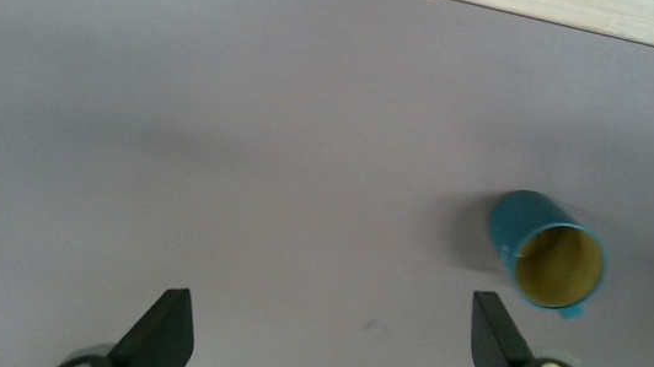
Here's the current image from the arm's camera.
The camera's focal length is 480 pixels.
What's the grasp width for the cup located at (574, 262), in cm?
Roughly 7.9 centimeters

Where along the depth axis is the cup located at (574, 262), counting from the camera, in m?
Roughly 0.443 meters

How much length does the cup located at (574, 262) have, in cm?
Roughly 11.5 centimeters

